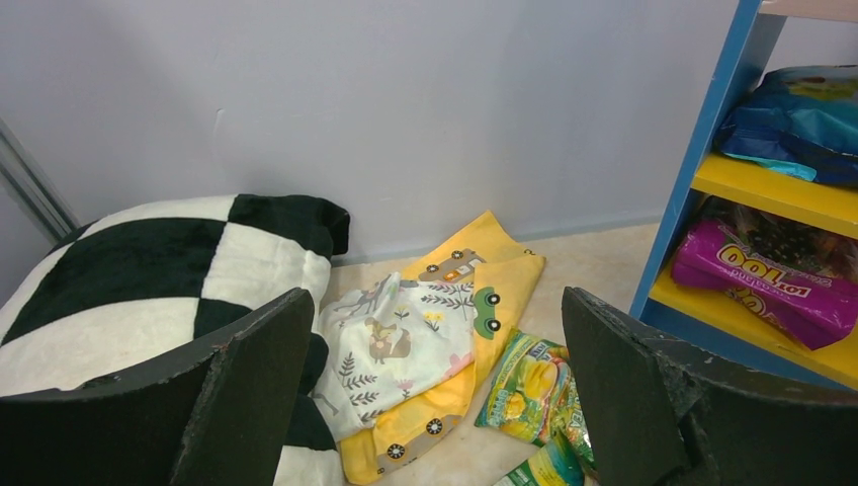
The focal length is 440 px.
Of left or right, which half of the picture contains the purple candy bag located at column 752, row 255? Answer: Right.
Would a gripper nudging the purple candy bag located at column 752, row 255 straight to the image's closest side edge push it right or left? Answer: Right.
